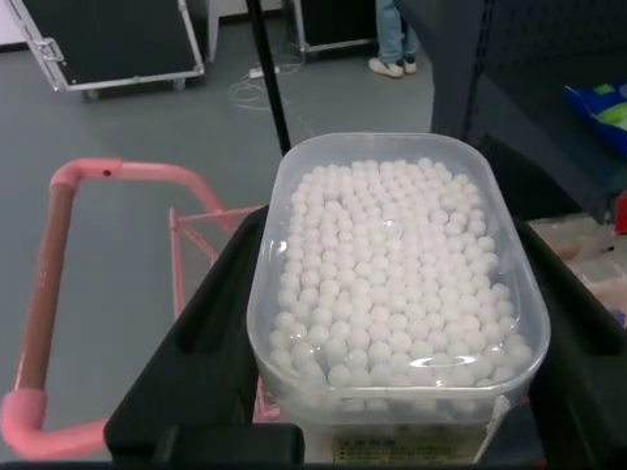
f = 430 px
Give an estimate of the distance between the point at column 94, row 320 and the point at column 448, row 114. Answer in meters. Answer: Approx. 1.368 m
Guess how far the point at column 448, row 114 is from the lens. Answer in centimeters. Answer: Approx. 69.8 cm
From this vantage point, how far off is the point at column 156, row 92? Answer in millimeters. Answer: Approx. 2472 mm
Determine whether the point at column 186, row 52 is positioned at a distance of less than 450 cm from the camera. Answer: Yes
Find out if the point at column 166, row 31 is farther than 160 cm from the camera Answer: Yes
